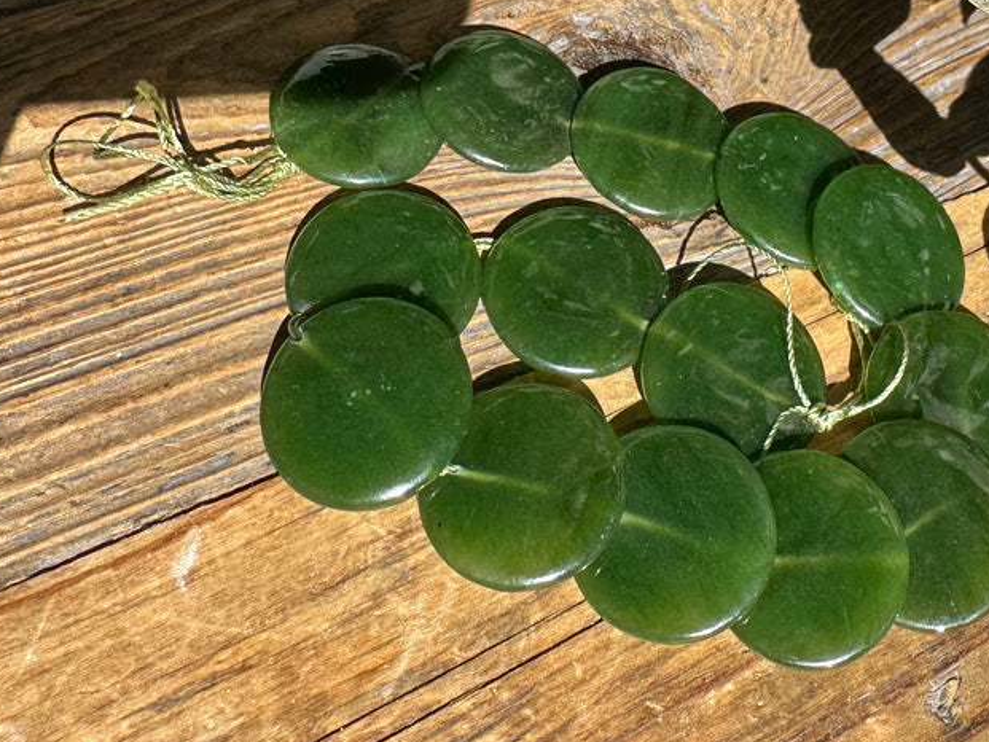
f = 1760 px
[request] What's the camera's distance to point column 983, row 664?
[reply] The distance between the lens and point column 983, row 664 is 302 mm.
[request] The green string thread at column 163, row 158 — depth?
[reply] The scene depth at the green string thread at column 163, row 158 is 288 mm.
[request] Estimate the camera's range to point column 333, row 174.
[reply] The z-distance from the camera to point column 333, row 174 is 292 mm.
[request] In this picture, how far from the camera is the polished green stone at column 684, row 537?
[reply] The z-distance from the camera to the polished green stone at column 684, row 537 is 277 mm.
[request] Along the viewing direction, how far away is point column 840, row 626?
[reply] In camera coordinates, point column 840, row 626 has a depth of 277 mm.
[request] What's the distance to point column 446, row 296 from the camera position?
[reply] The range from the camera to point column 446, row 296 is 290 mm.
